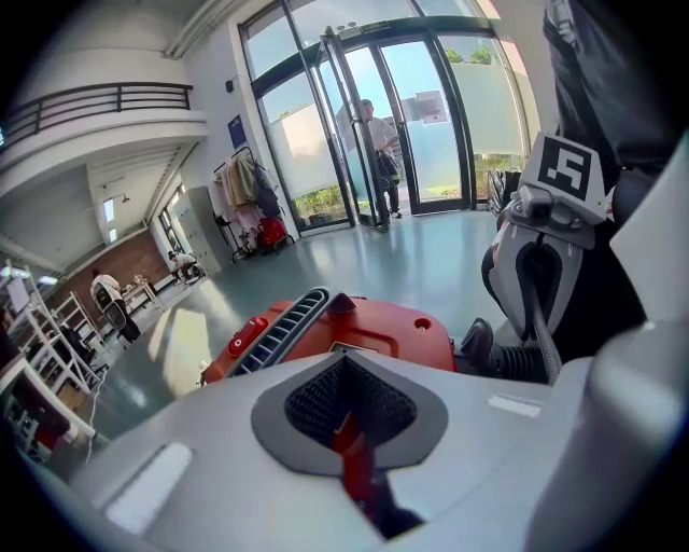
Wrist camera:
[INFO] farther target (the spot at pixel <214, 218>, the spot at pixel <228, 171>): the spot at pixel <214, 218>
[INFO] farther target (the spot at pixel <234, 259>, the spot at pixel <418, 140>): the spot at pixel <234, 259>
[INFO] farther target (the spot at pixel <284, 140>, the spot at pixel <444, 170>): the spot at pixel <284, 140>
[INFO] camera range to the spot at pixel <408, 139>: 1.6 metres
